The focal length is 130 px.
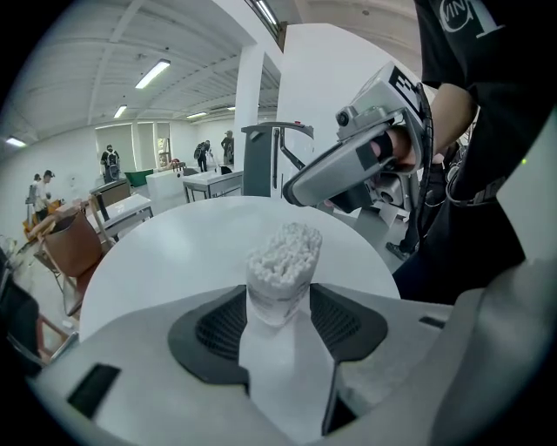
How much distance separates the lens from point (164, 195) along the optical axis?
2.613 meters

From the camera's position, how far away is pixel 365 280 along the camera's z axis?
0.157 m

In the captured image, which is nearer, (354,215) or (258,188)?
(258,188)

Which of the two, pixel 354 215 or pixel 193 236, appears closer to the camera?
pixel 193 236

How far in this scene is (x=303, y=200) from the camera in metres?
0.114

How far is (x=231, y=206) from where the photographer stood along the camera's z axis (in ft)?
1.156

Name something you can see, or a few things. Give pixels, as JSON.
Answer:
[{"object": "container", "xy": [280, 270]}]

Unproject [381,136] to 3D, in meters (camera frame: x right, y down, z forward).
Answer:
(0.094, -0.077, 0.090)

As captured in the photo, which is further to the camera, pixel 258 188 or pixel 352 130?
pixel 258 188

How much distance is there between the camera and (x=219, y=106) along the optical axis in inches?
138.80

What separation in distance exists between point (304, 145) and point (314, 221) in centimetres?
107.6

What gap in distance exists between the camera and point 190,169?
6.023ft

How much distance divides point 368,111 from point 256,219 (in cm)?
27.4

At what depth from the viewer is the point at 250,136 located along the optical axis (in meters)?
1.125

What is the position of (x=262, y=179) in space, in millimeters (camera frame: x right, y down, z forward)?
(-172, -418, 1274)

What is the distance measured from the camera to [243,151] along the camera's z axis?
1.625 m

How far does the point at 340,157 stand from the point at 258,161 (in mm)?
1264

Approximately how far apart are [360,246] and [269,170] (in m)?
1.150
